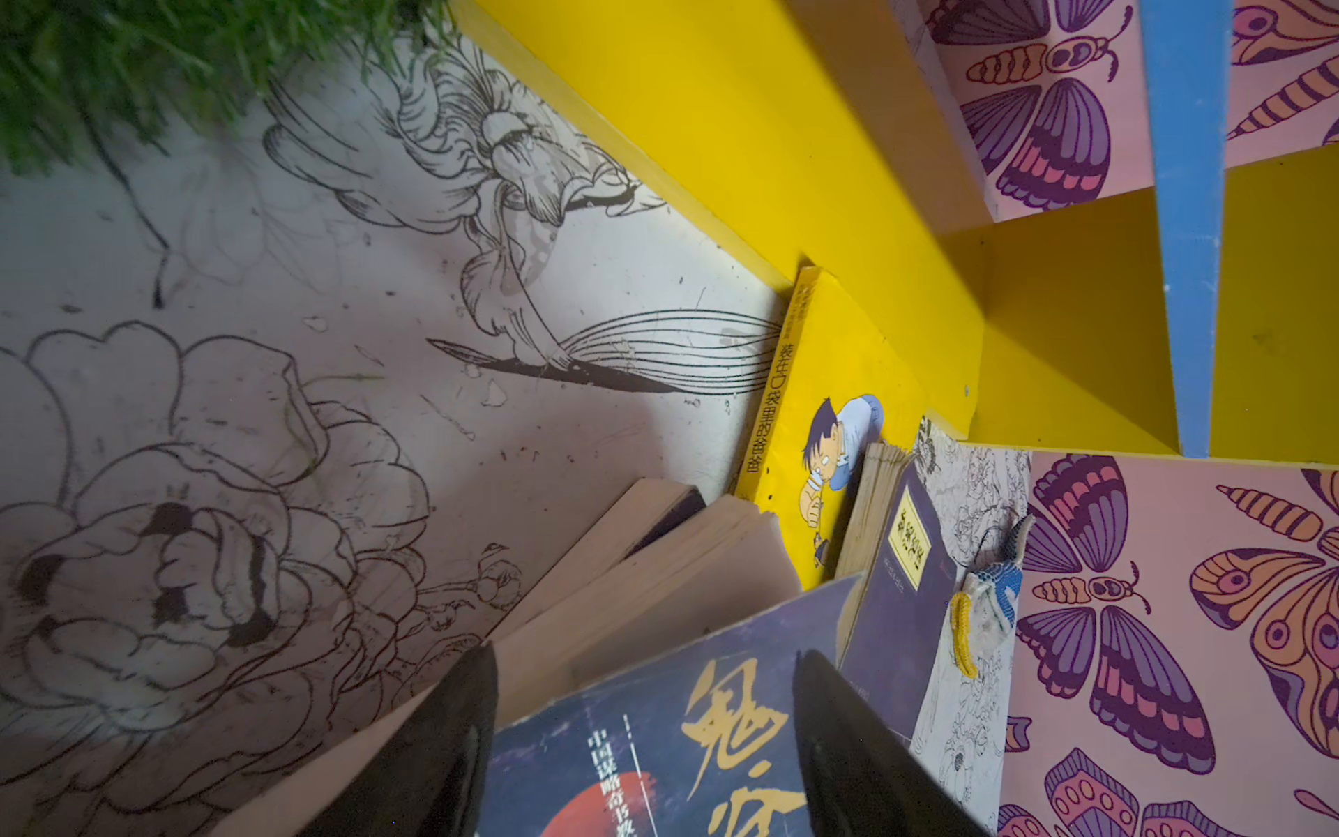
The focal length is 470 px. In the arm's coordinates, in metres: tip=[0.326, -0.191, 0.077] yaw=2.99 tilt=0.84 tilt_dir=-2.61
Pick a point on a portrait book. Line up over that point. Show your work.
Portrait book: at (803, 405)
Where the gripper would land: (558, 627)
Gap right in the image ≈ 0.139 m
Gap up in the image ≈ 0.055 m
Image right, in the arm's axes = (cos(yaw), sin(yaw)) = (cos(2.99), sin(2.99)) = (-0.989, 0.151)
Image up, in the arm's axes = (-sin(yaw), cos(yaw)) = (-0.151, -0.989)
Move = gap right × image right + gap up × image up = 0.139 × (-0.989, 0.151) + 0.055 × (-0.151, -0.989) = (-0.146, -0.033) m
Goal = tip + move = (0.326, -0.191) + (-0.146, -0.033) = (0.180, -0.224) m
Distance to move = √((-0.146)² + (-0.033)²) = 0.150 m
Lined up already (within 0.02 m)? 0.150 ≥ 0.02, so no
